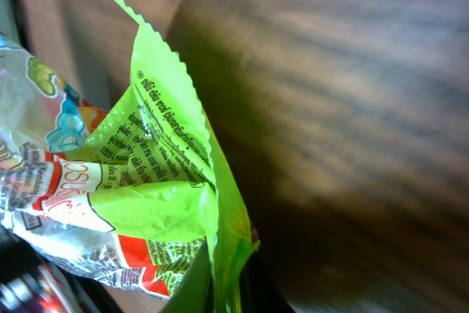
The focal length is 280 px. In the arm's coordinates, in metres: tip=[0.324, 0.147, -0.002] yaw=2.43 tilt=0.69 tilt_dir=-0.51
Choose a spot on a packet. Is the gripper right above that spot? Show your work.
Packet: pixel (108, 185)
Where the gripper would land: (253, 232)
Error right in the image: about -0.052 m
Error up in the image: about 0.010 m
Image right, in the arm's axes = (cos(yaw), sin(yaw)) = (cos(2.43), sin(2.43)) = (-0.757, 0.653)
Image up, in the arm's axes = (-sin(yaw), cos(yaw)) = (-0.653, -0.757)
Move = error right * image right + error up * image up = -0.052 * (-0.757, 0.653) + 0.010 * (-0.653, -0.757) = (0.033, -0.042) m
Goal = tip + move = (0.324, 0.147) + (0.033, -0.042) = (0.357, 0.105) m
Length of the move = sqrt(0.033^2 + (-0.042)^2) = 0.053 m
Lined up (within 0.02 m)? 0.053 >= 0.02, so no
